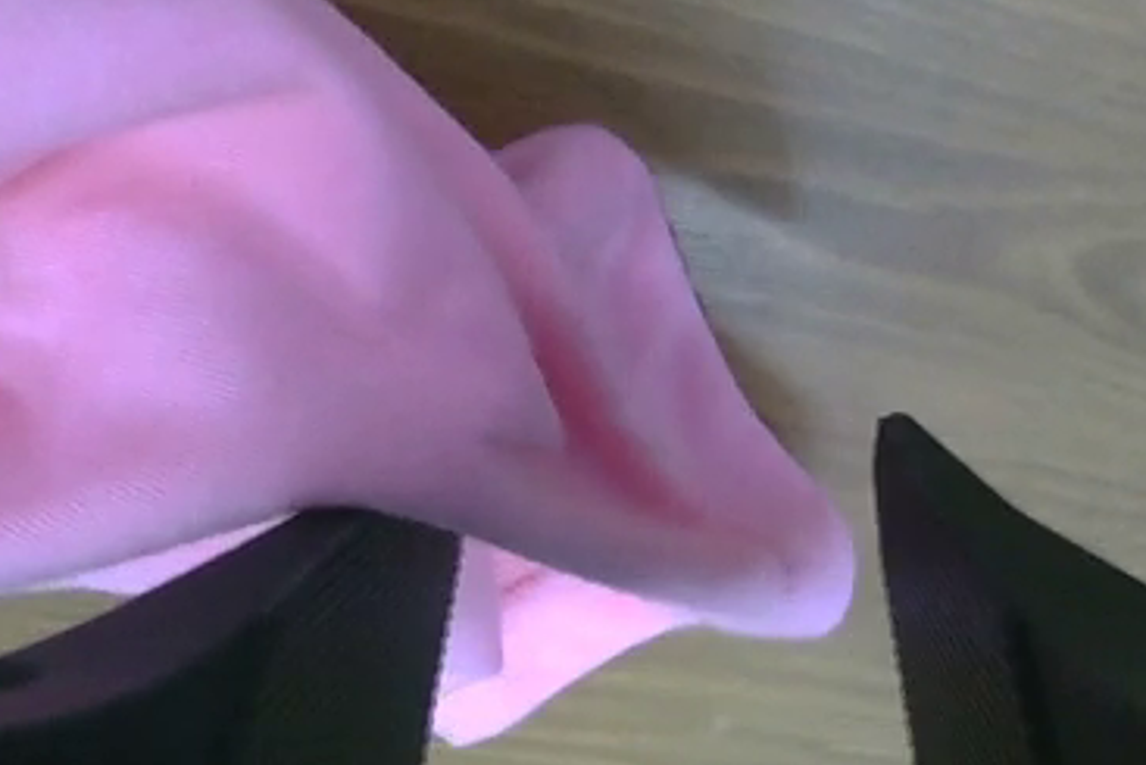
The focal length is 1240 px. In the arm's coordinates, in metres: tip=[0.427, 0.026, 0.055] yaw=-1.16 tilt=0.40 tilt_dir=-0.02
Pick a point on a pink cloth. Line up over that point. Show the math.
Pink cloth: pixel (110, 266)
Spot straight below the gripper: (665, 443)
Offset right in the picture ≈ -0.053 m
Offset up in the picture ≈ 0.035 m
Picture right, in the arm's axes = (cos(yaw), sin(yaw)) = (cos(-1.16), sin(-1.16)) = (0.399, -0.917)
Picture up, in the arm's axes = (-sin(yaw), cos(yaw)) = (0.917, 0.399)
Move = offset right × picture right + offset up × picture up = -0.053 × (0.399, -0.917) + 0.035 × (0.917, 0.399) = (0.011, 0.063) m
New position = tip + move = (0.427, 0.026) + (0.011, 0.063) = (0.438, 0.089) m
Distance to move = √(0.011² + 0.063²) = 0.064 m
Lined up before the move (within 0.02 m)? 0.064 ≥ 0.02, so no
